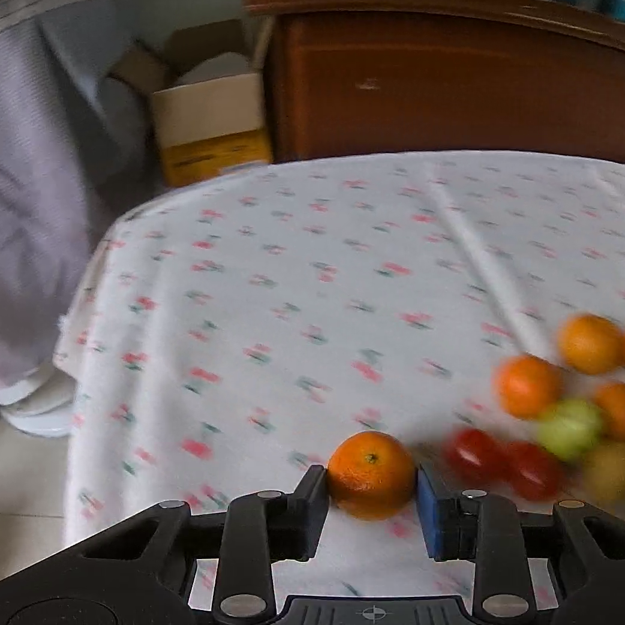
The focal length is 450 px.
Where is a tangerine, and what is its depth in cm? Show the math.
Pixel: (369, 471)
Edges: (371, 431), (371, 519)
Apparent span = 519 − 431 = 88 px
True span ≈ 3.0 cm
Distance from the camera = focal length × true span / apparent span = 450 × 3.0 / 88 = 15.3 cm
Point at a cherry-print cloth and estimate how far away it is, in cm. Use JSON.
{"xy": [263, 316], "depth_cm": 24.2}
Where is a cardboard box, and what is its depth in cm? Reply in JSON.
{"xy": [210, 124], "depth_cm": 42.4}
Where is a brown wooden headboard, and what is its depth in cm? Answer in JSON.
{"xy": [373, 65], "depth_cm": 31.0}
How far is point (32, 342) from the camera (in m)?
0.411
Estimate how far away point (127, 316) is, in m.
0.237
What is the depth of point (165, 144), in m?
0.426
